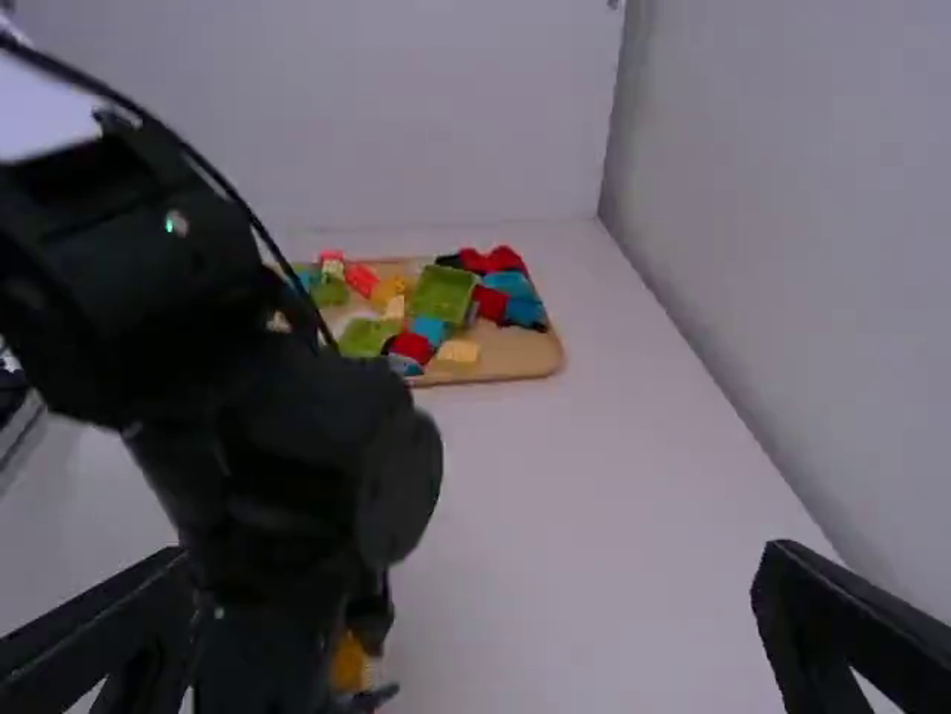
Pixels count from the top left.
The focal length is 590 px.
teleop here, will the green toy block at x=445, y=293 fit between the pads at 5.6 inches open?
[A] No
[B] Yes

B

